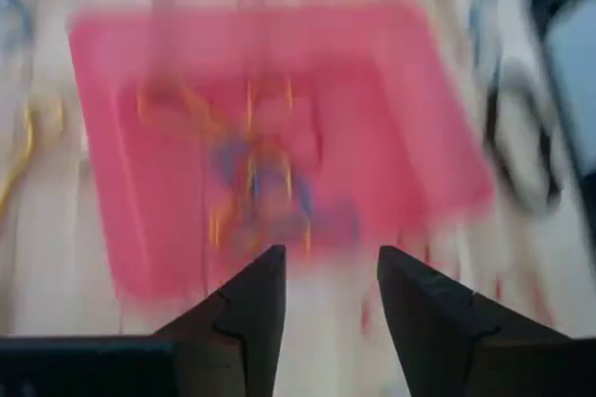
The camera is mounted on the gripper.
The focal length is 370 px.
Q1. The bin at (x=274, y=138) sits on which side of the fingers, left or right?
A1. Left.

Q2. Camera-to-bin at (x=274, y=138) range (centimetres)? No need to be exact.
A2. 30 centimeters.

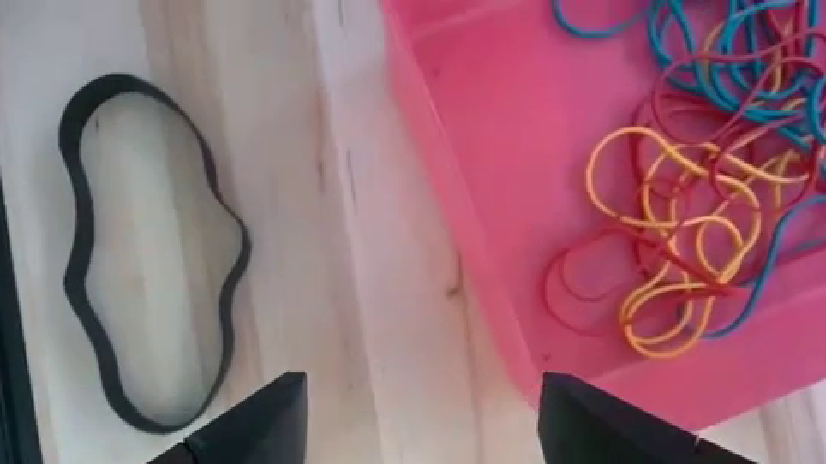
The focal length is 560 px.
Q3. The pink bin at (x=523, y=204) sits on which side of the fingers, left or right?
A3. Right.

Q4. Camera-to-pink bin at (x=523, y=204) range (centimetres)? No need to be exact.
A4. 24 centimeters.

